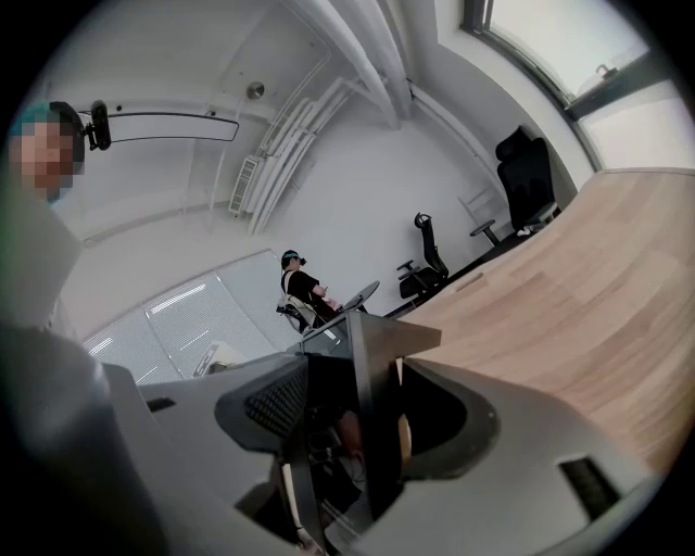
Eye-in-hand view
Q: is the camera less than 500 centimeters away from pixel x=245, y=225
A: Yes
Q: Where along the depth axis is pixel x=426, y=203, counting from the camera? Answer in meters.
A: Approx. 1.824 meters
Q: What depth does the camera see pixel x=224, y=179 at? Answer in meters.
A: Approx. 1.957 meters
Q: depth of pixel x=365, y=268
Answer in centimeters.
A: Approx. 238.7 centimeters
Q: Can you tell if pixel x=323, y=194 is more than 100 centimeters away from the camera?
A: Yes
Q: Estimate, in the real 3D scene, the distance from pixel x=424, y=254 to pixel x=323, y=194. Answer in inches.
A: Approx. 66.3 inches
